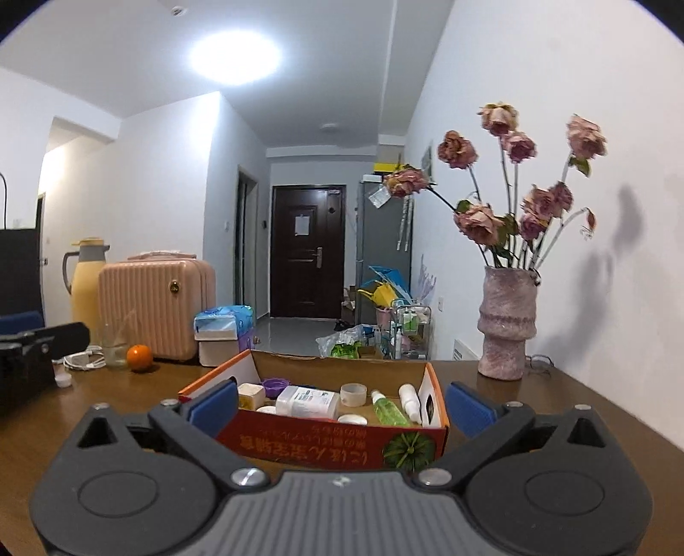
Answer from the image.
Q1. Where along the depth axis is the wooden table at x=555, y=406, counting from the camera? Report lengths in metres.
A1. 0.47

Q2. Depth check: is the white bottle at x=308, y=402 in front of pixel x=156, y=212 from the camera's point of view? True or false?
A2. True

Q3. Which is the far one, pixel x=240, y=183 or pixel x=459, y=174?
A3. pixel x=240, y=183

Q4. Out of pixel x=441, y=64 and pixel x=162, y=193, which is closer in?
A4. pixel x=441, y=64

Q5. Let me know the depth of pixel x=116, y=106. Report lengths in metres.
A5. 2.25

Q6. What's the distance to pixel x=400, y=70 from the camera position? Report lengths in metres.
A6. 2.02

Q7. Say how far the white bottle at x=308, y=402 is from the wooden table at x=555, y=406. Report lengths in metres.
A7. 0.44

